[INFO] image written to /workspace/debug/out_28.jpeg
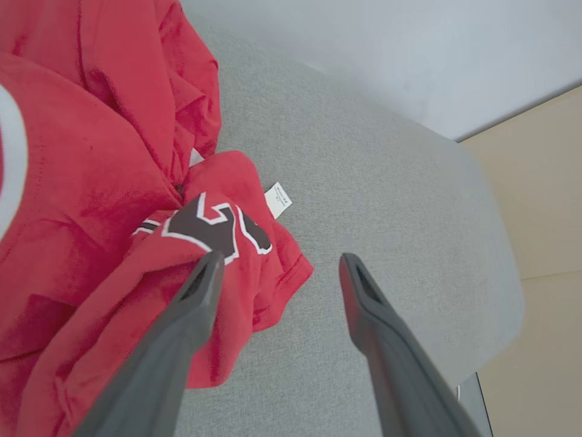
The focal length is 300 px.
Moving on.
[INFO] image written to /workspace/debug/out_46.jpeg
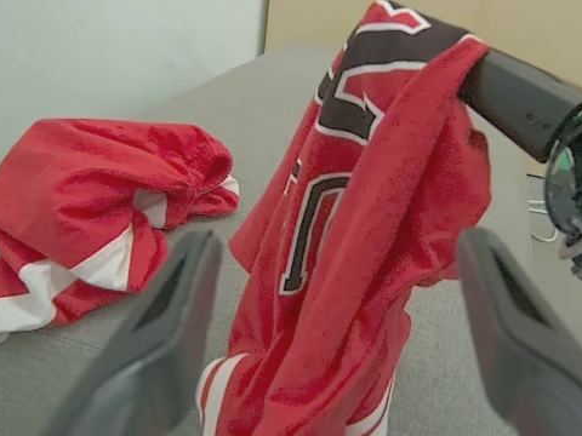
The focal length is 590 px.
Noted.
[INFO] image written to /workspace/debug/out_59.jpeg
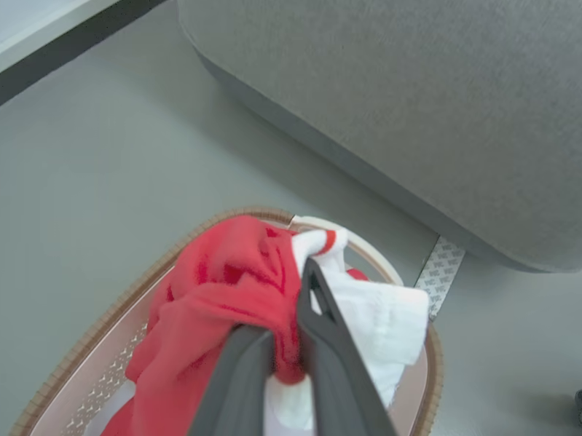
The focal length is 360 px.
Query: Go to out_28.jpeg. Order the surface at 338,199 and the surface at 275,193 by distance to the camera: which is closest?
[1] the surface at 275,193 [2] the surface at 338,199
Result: 1
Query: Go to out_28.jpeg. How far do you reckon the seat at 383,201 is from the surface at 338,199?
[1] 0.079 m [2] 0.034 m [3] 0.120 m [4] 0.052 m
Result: 1
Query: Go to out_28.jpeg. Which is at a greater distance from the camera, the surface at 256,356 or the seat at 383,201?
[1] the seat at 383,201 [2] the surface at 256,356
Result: 1
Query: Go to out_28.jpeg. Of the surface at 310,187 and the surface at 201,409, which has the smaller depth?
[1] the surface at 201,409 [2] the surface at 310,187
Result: 1
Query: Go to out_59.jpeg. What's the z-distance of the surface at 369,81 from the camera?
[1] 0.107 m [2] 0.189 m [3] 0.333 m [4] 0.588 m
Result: 3
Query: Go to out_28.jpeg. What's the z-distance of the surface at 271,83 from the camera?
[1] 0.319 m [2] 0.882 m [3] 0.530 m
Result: 1
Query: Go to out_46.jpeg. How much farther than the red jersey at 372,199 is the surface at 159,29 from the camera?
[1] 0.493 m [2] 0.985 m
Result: 2
